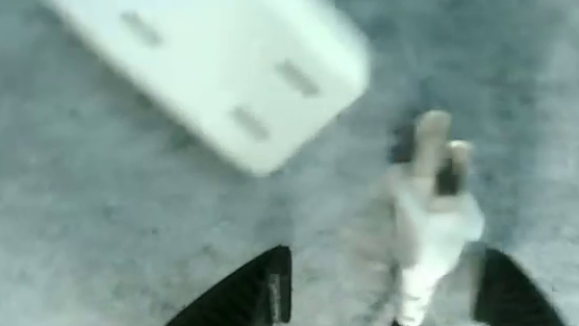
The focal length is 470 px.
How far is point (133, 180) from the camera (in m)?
0.110
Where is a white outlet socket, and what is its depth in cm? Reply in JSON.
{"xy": [201, 13], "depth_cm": 7.2}
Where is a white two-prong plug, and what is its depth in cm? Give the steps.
Location: (439, 219)
Edge pixels: (395, 220), (482, 215)
Apparent size = sqrt((482 - 395)^2 + (220 - 215)^2) = 87 px
Real size ≈ 2.0 cm
Depth = focal length * real size / apparent size = 470 * 2.0 / 87 = 10.8 cm
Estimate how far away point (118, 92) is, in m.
0.098
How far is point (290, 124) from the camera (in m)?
0.082
